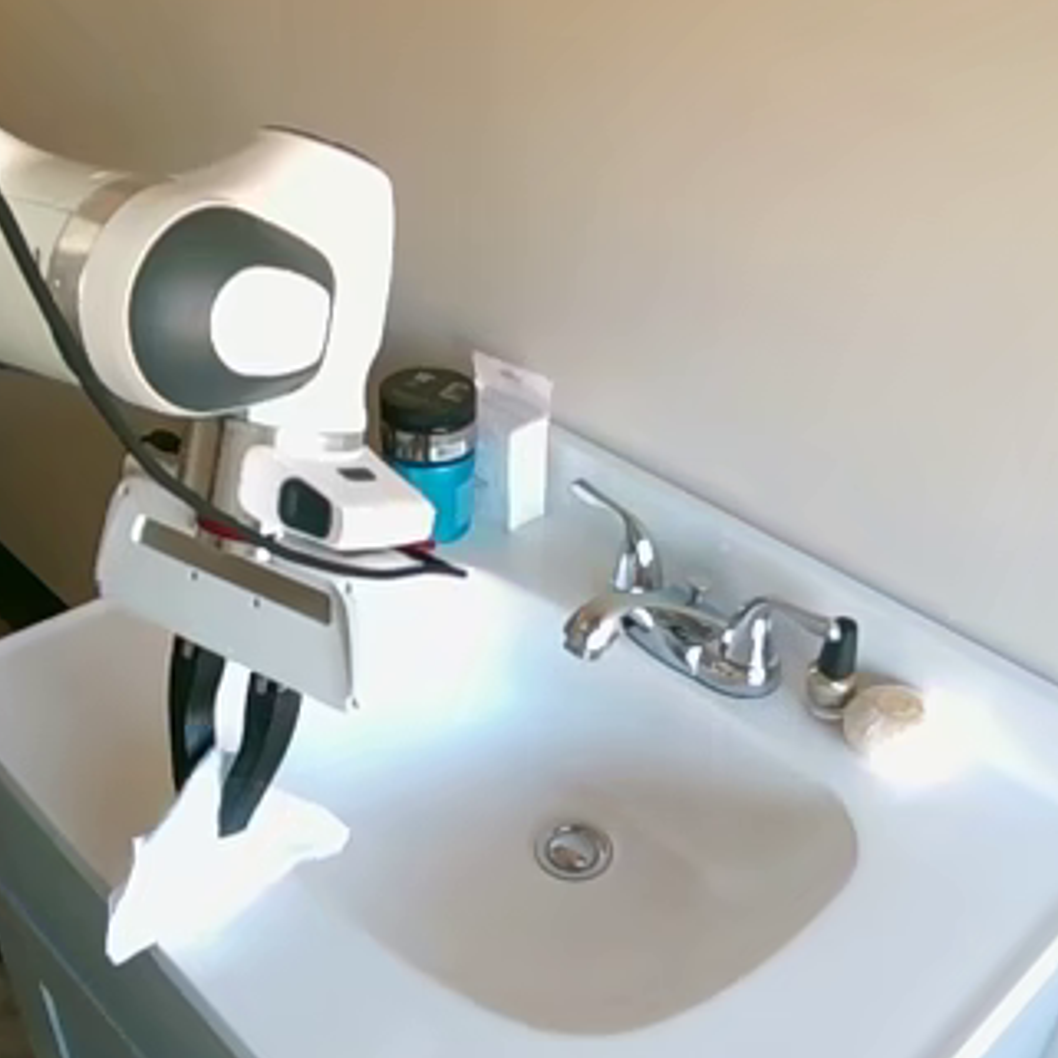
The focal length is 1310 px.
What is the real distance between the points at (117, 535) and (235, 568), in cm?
9.0
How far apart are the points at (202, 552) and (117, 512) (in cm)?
6.7
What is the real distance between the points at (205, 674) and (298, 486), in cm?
14.5
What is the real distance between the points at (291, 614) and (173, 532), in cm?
9.6
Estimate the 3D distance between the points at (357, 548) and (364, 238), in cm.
14.2
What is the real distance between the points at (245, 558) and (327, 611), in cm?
6.0
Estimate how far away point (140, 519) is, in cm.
68.8
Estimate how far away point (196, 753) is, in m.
0.698
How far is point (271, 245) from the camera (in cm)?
53.3
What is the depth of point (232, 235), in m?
0.519
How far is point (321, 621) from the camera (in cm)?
61.5
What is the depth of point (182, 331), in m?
0.512
